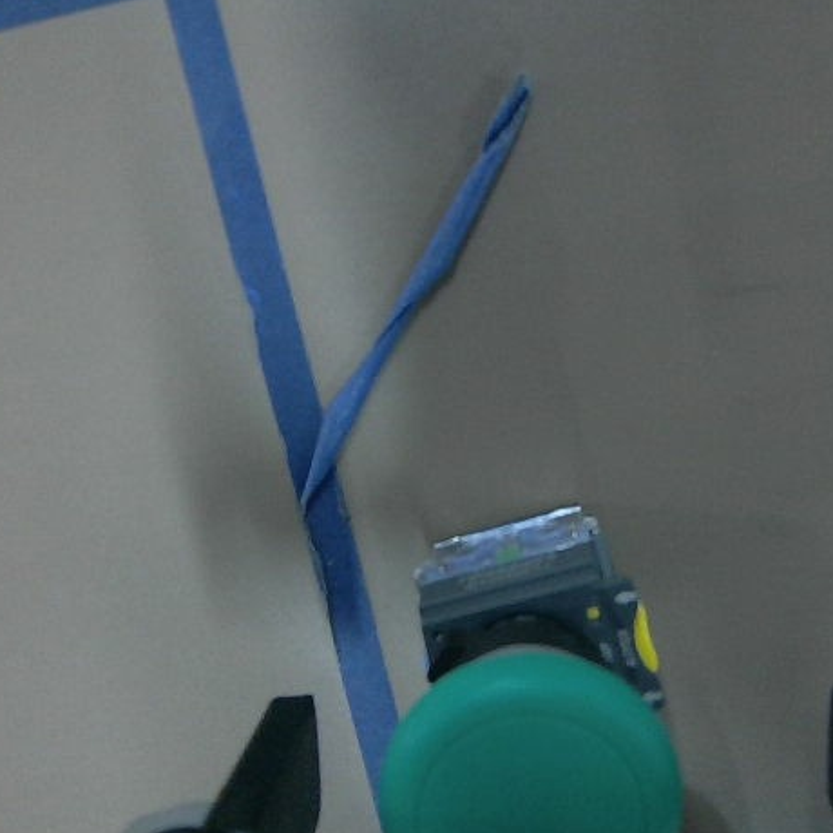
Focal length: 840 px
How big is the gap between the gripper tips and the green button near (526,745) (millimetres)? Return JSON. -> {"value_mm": 61}
